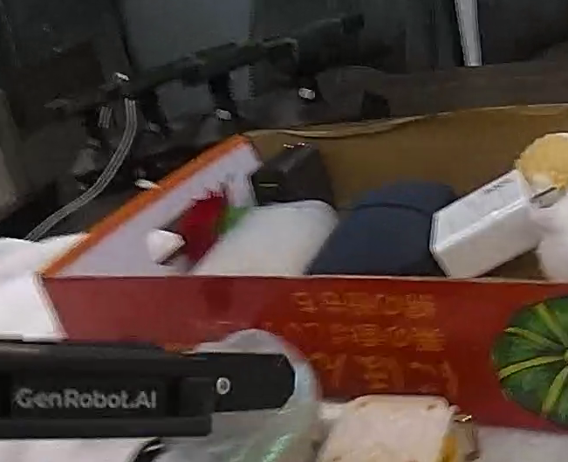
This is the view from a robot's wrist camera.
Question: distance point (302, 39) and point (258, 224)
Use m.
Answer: 0.295

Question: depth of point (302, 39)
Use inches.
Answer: 24.6

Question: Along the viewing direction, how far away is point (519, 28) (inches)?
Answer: 50.5

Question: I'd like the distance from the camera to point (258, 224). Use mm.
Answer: 395

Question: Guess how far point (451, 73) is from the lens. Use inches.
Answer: 35.2

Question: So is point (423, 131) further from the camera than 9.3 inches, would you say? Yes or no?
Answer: Yes

